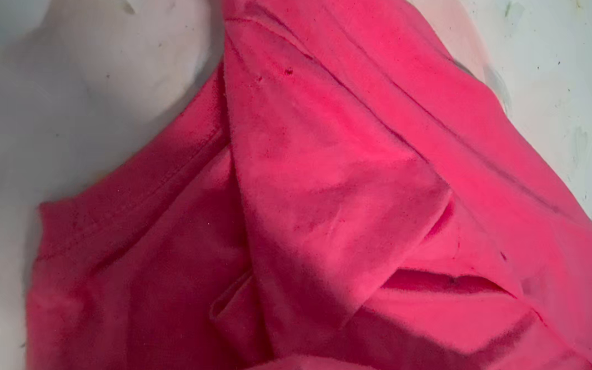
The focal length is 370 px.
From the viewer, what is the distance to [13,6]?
0.091m

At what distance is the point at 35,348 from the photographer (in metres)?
0.125

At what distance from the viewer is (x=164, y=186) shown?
5.60 inches

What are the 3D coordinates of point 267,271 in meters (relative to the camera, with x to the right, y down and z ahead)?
(-0.012, 0.035, 0.162)

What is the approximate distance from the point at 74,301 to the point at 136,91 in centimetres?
7.3

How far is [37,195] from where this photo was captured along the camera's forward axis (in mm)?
124

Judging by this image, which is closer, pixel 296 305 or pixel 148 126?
pixel 148 126

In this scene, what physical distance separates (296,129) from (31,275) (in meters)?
0.108

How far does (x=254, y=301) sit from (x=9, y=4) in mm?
127

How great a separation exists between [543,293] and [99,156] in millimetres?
376

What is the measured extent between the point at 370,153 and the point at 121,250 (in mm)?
120

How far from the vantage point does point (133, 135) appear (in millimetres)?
141

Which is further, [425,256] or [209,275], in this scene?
[425,256]

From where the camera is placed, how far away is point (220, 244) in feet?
0.509

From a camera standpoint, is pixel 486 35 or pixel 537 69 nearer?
pixel 486 35

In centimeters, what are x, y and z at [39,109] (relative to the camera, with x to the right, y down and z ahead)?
(-8.6, -2.4, 12.2)

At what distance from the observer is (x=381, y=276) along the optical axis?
0.613ft

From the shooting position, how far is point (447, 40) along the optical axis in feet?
0.867

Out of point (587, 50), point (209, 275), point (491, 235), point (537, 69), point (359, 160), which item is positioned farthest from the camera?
point (587, 50)

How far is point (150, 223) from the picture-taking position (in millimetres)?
140

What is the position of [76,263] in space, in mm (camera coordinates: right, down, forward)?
(-75, 25, 125)

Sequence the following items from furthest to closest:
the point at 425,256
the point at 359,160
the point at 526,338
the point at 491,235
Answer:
the point at 526,338
the point at 491,235
the point at 425,256
the point at 359,160

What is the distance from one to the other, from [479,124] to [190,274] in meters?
0.228
